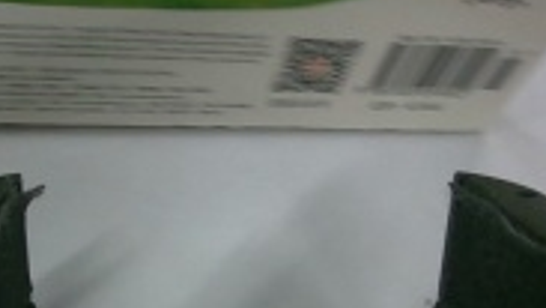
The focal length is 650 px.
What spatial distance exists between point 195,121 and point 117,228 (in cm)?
3.0

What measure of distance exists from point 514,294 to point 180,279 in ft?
0.198

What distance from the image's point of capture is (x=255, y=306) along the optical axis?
4.80 inches

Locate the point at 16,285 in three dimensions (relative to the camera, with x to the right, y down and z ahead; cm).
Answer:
(-3.5, 1.8, 8.4)

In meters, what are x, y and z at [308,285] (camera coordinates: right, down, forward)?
(0.006, 0.026, 0.128)

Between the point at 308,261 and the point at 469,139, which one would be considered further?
the point at 469,139

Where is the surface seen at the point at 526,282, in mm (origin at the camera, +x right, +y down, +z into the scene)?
(30, 15, 81)

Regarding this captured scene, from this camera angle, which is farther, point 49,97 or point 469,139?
point 469,139

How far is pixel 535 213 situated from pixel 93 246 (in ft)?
0.246

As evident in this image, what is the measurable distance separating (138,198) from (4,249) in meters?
0.049

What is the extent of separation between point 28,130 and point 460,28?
0.088 metres

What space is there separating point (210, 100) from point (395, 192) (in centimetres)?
4.6

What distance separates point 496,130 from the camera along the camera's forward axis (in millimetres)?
165

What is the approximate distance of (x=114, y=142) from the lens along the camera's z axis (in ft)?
0.436

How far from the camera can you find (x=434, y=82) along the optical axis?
0.142 m

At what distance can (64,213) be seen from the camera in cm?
12.1

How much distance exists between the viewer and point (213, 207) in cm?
13.1

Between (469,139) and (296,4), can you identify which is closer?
(296,4)

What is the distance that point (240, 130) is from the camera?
144 millimetres

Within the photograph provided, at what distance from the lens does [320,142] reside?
0.486 feet

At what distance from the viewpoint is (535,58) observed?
0.142m
